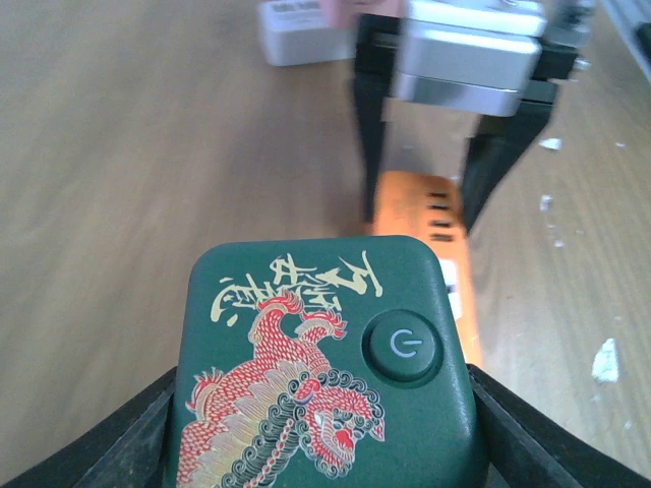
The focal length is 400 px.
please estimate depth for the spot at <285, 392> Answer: 7.4cm
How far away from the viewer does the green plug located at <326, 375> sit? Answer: 7.6cm
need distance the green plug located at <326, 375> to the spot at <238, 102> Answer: 28.3cm
